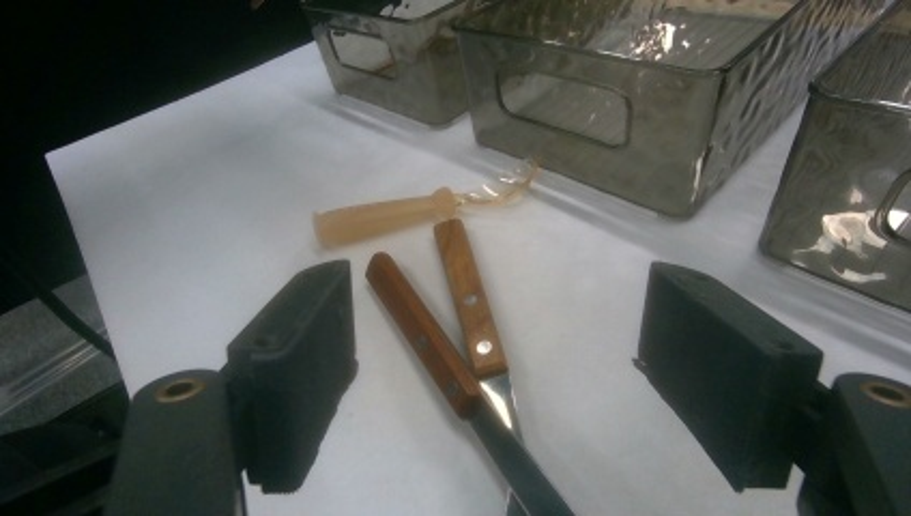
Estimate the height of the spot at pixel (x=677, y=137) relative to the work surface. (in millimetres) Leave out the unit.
47
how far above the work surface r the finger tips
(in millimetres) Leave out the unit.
82
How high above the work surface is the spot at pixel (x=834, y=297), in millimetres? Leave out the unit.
0
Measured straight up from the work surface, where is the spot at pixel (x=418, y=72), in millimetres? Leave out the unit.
41
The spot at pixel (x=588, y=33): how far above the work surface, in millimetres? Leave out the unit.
20
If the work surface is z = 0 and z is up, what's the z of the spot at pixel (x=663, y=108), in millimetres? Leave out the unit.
60
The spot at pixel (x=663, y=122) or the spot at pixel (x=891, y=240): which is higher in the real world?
spot at pixel (x=663, y=122)
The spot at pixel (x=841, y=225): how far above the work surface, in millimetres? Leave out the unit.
31
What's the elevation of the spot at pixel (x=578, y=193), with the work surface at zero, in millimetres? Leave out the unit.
0
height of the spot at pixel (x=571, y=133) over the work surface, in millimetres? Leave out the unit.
33
